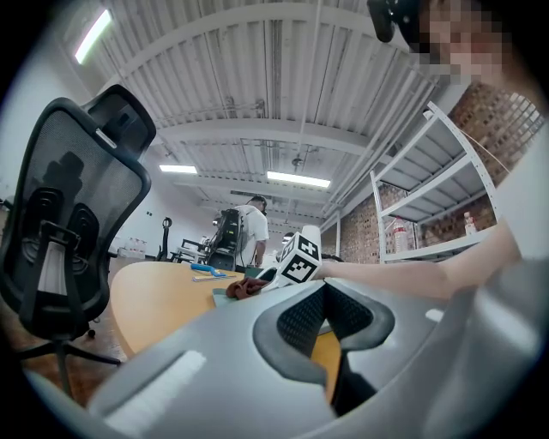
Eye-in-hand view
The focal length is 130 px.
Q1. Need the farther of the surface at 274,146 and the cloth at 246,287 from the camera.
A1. Farther: the surface at 274,146

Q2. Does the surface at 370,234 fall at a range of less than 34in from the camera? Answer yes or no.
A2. no

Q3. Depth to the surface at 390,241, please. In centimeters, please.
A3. That's 152.9cm.

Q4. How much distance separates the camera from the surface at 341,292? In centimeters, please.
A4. It's about 8.1cm away.

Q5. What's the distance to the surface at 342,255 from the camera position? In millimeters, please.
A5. That's 2865mm.

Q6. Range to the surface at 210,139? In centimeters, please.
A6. About 236.7cm.

